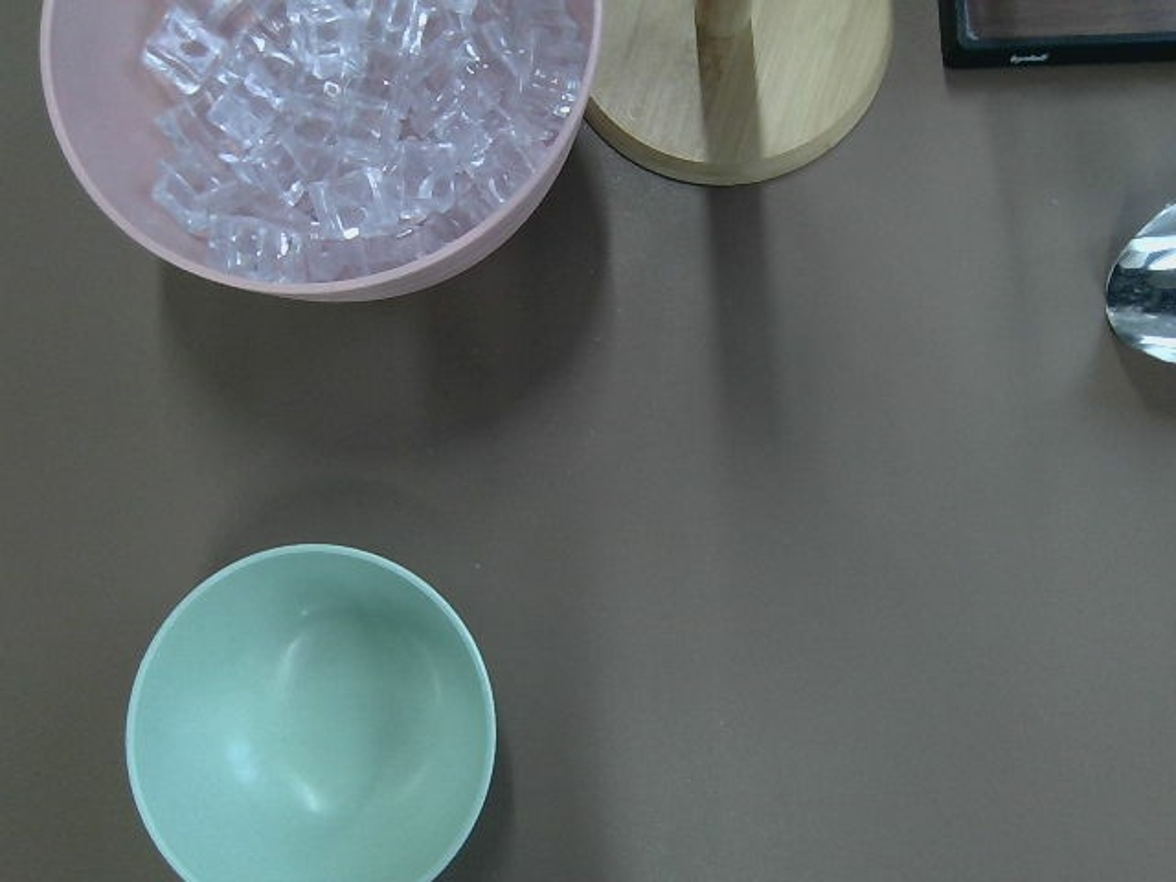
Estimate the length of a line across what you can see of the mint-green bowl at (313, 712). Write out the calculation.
True size ~ 13.3 cm
Edge pixels: (129, 713), (493, 713)
Size in the image = 493 - 129 = 364 px
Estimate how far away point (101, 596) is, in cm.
37.4
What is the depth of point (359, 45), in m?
0.34
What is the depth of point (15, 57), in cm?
40.4
